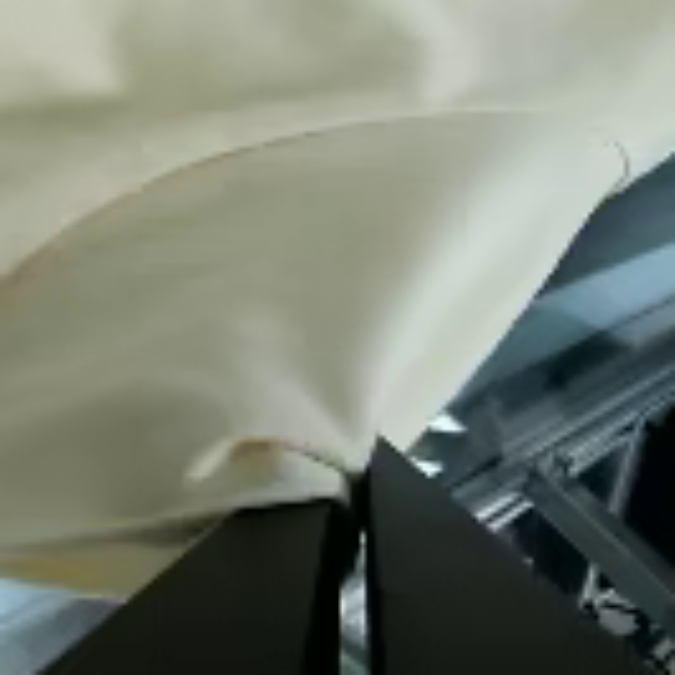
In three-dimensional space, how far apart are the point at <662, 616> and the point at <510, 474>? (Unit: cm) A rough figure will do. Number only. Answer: 10
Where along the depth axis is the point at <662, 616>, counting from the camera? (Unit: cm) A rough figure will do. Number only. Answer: 52
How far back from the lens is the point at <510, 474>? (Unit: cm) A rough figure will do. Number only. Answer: 59
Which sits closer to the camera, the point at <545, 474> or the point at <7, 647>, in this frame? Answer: point at <7, 647>
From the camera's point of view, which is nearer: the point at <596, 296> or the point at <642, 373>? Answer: point at <596, 296>
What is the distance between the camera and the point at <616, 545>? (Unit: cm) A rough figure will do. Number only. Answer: 55
